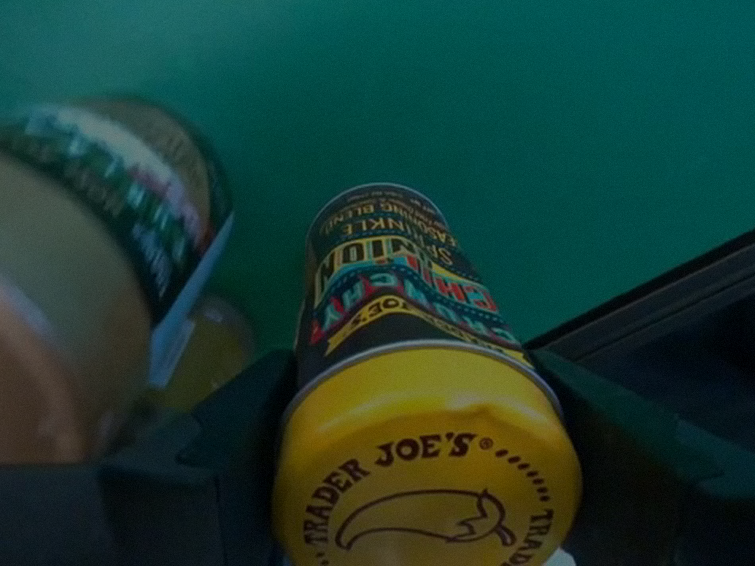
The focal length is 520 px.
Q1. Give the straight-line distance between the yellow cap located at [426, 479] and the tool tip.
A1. 4.0cm

